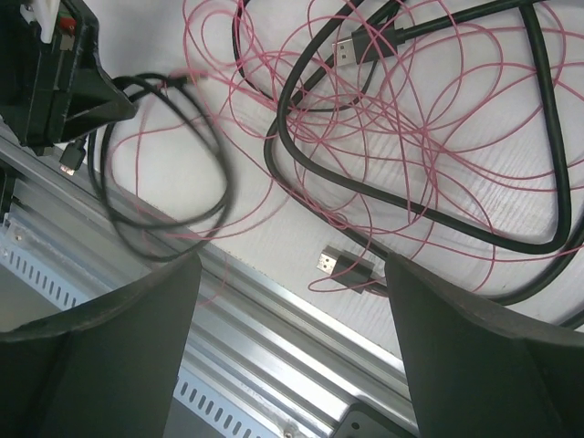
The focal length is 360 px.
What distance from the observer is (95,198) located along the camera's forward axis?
34.9 centimetres

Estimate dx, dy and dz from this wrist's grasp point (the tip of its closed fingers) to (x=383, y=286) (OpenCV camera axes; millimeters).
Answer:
(67, 27, 108)

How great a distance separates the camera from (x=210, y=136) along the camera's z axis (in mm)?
293

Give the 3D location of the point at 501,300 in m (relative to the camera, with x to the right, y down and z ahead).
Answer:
(0.138, 0.051, 0.234)

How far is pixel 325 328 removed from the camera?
0.29 m

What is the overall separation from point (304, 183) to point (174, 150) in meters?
0.12

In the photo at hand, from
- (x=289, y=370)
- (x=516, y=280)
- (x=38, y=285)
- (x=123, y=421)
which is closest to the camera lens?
(x=123, y=421)

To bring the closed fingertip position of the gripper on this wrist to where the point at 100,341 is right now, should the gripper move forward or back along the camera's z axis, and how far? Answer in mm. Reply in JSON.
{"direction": "back", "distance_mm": 73}

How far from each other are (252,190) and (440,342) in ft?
0.70

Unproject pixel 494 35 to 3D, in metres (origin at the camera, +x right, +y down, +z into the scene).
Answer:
(0.122, -0.115, 0.214)

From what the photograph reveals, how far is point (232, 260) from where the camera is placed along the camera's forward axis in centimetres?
30.6

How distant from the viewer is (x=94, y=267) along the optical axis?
360 millimetres

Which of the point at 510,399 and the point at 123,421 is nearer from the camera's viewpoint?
the point at 510,399

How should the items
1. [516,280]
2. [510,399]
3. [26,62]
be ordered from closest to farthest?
[510,399] < [26,62] < [516,280]

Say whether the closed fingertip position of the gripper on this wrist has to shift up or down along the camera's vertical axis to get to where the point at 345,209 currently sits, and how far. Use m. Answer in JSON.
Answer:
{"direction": "up", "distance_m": 0.028}

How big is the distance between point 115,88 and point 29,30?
7.6 cm

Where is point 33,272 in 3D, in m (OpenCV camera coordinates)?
(-0.290, 0.054, 0.393)

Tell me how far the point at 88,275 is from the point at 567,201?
1.344 ft

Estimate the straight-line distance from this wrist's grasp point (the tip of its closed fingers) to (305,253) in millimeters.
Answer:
131

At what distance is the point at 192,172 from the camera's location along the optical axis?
304 millimetres

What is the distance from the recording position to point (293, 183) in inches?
10.77

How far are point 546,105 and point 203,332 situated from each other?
12.23 inches

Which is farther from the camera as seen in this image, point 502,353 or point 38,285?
point 38,285

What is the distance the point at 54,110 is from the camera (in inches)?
8.90

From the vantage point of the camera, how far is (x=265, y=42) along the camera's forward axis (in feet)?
0.87

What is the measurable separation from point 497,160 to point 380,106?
0.08 meters

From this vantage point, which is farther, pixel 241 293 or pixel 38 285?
pixel 38 285
